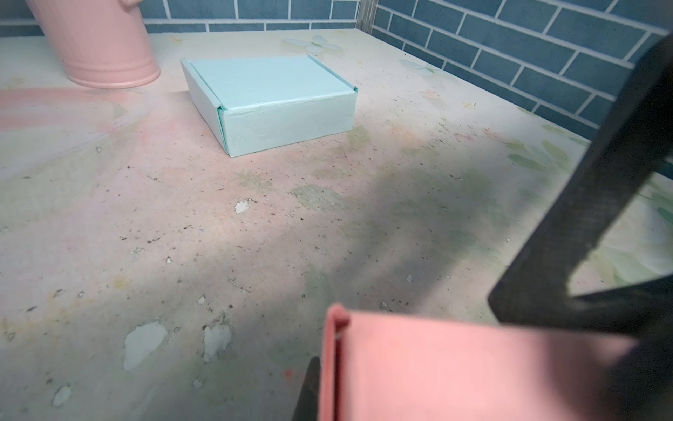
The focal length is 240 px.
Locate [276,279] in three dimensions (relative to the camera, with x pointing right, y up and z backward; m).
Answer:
(-0.033, -0.030, -0.155)

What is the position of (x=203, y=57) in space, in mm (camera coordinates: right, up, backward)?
(-189, 245, -359)

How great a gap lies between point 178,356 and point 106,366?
3.2 centimetres

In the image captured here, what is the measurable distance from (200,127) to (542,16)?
609mm

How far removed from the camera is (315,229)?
0.186 metres

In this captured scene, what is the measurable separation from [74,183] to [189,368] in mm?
168

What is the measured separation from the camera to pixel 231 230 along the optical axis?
17.3 centimetres

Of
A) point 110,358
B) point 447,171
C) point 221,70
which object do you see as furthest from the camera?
point 447,171

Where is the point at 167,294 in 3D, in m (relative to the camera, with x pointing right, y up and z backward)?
(-0.094, -0.035, -0.139)

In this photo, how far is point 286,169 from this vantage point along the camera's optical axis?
0.225 metres

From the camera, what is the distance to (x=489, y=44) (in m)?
0.497

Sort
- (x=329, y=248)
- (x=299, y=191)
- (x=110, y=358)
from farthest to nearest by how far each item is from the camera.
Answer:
(x=299, y=191)
(x=329, y=248)
(x=110, y=358)

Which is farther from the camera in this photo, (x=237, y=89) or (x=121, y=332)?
(x=237, y=89)

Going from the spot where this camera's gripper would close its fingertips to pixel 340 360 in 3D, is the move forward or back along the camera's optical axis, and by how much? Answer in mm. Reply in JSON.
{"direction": "back", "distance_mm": 32}

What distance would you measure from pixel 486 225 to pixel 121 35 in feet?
1.343

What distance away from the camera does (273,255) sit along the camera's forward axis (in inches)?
6.53

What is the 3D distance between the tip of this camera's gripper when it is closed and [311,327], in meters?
0.046

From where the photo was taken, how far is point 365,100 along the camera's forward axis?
1.161 feet

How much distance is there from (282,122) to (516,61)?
21.17 inches

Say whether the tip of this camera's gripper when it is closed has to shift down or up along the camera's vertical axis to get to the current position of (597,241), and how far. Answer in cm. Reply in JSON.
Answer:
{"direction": "up", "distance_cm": 4.9}

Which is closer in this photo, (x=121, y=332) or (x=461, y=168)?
(x=121, y=332)

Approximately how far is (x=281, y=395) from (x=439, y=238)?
16.0 cm

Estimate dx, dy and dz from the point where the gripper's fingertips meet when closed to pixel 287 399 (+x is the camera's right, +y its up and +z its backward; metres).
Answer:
(-0.019, -0.027, -0.023)

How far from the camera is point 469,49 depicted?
526 mm

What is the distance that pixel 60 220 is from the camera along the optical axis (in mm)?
158

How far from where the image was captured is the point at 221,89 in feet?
0.702
